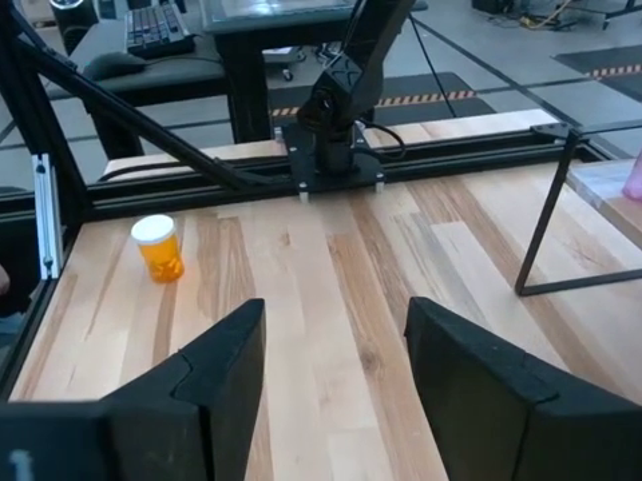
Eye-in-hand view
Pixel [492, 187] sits 61 centimeters from the camera.
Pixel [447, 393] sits 8 centimeters from the camera.
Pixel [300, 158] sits 64 centimeters from the camera.
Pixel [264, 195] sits 61 centimeters from the camera.
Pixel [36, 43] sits 44 centimeters from the camera.
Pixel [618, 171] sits 35 centimeters from the camera.
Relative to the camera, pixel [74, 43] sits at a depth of 130 centimeters.
